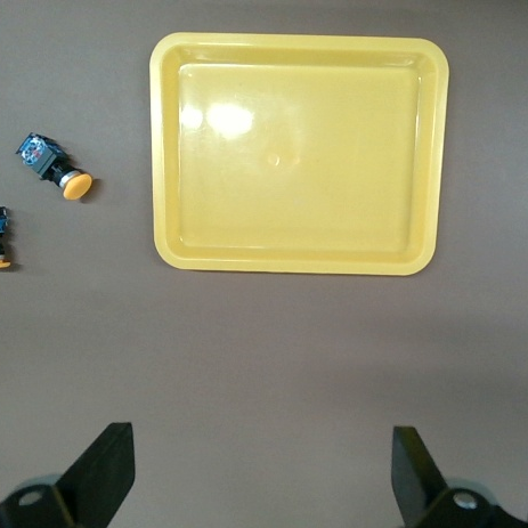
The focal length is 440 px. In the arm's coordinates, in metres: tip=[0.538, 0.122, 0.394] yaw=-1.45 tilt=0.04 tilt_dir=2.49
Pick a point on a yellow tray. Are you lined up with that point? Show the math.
Yellow tray: at (297, 145)
Going straight down, the gripper lands at: (292, 278)
Error right in the picture ≈ 0.008 m
Error up in the picture ≈ 0.161 m
Picture right, in the arm's axes = (cos(yaw), sin(yaw)) = (cos(-1.45), sin(-1.45)) = (0.121, -0.993)
Picture up, in the arm's axes = (-sin(yaw), cos(yaw)) = (0.993, 0.121)
Move = error right × picture right + error up × picture up = 0.008 × (0.121, -0.993) + 0.161 × (0.993, 0.121) = (0.161, 0.012) m
Target = tip + move = (0.538, 0.122) + (0.161, 0.012) = (0.699, 0.134) m
Distance to move = √(0.161² + 0.012²) = 0.161 m
Lined up (within 0.02 m)? 0.161 ≥ 0.02, so no
